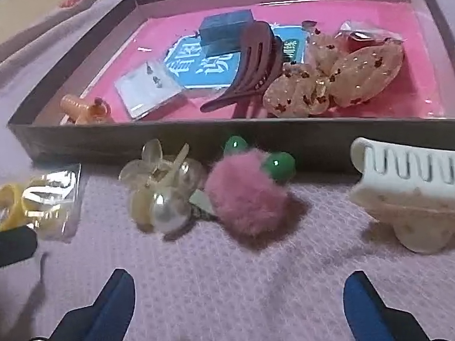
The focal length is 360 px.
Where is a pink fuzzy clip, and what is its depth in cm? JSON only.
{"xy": [251, 197], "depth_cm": 15.1}
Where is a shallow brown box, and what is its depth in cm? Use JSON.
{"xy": [183, 140], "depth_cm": 18.5}
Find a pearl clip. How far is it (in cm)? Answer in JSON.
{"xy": [160, 188], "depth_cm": 17.7}
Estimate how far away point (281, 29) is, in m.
0.283
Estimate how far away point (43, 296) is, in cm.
17.3
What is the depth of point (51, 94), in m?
0.273
